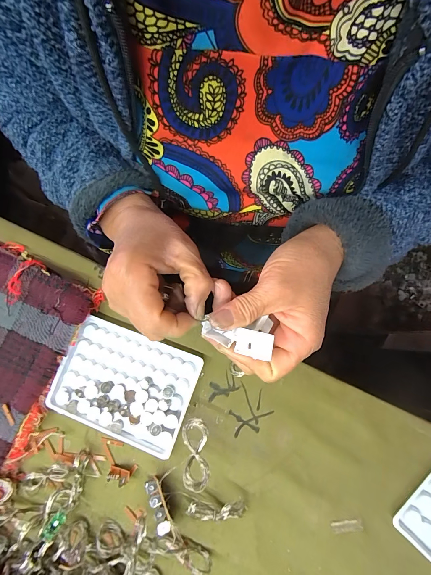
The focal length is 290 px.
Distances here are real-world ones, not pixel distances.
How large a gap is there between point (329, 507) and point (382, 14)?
34.3 centimetres

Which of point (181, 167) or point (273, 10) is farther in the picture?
point (181, 167)

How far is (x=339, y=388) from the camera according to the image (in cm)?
26.0

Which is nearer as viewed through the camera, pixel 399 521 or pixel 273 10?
pixel 273 10

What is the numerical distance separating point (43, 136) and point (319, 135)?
252 mm

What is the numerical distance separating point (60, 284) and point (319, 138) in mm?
260

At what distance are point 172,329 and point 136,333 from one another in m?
0.102

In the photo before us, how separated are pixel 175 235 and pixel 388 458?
0.853 feet

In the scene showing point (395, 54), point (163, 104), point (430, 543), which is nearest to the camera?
point (395, 54)

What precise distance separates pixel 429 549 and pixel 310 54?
375mm

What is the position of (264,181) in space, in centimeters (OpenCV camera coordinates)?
(4.3, -9.3, 25.5)

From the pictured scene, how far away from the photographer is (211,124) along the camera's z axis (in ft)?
0.735

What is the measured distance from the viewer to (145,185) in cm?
26.2

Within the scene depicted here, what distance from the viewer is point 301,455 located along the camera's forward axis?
252 mm

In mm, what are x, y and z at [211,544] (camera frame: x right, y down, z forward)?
(-4, 219, 246)

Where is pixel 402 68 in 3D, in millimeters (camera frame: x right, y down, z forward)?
(103, -120, 159)

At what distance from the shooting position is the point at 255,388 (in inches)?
10.56

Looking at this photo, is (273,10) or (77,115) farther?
(77,115)

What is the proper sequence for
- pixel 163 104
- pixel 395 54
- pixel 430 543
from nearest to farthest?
pixel 395 54
pixel 163 104
pixel 430 543

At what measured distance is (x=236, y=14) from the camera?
171 mm

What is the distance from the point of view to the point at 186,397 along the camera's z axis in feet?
0.875

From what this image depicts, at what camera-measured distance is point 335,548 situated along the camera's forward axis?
0.785ft

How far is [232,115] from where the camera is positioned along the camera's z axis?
0.739 ft
